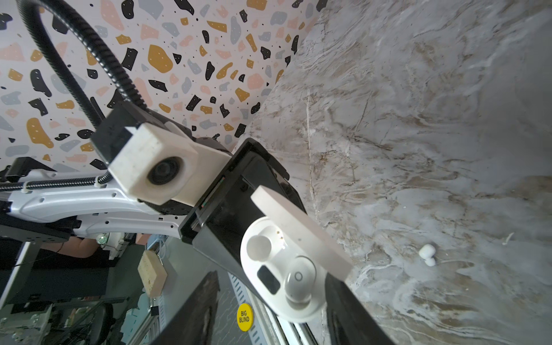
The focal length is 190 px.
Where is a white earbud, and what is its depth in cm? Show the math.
Position in the image: (302, 276)
Edges: (286, 276), (313, 283)
Apparent size = sqrt((313 - 286)**2 + (283 - 276)**2) = 28 px
True size ~ 1.4 cm
Depth = focal length * true size / apparent size = 190 * 1.4 / 28 = 9.5 cm
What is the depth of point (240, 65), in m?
0.643
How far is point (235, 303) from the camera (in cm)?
47.7
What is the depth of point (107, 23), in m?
0.455
